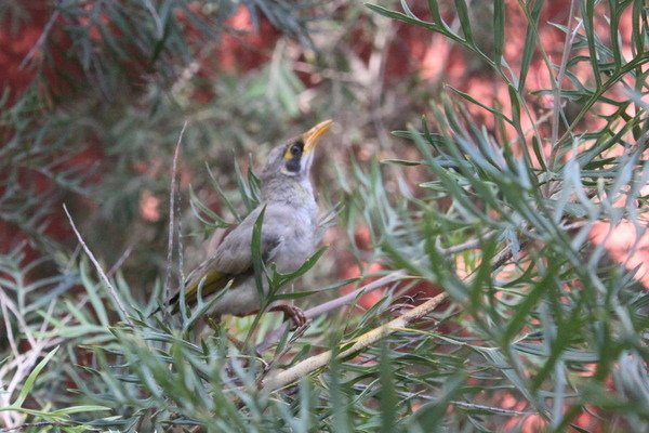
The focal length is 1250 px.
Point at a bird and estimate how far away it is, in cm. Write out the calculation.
Position in the image: (274, 237)
Edge pixels: (213, 322), (332, 122)
Size in the image = √((332 − 213)² + (322 − 122)²) = 233 px
Actual size ≈ 16.1 cm
Depth = focal length × actual size / size in the image = 1250 × 16.1 / 233 = 86.4 cm
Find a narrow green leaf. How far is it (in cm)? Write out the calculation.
Position in the image: (32, 378)
Edge pixels: (15, 406), (56, 346)
Size in the image = √((56 − 15)² + (406 − 346)²) = 73 px
Actual size ≈ 3.6 cm
Depth = focal length × actual size / size in the image = 1250 × 3.6 / 73 = 61.6 cm
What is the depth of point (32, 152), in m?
1.026
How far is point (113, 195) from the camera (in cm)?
124.4
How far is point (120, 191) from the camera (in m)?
1.249
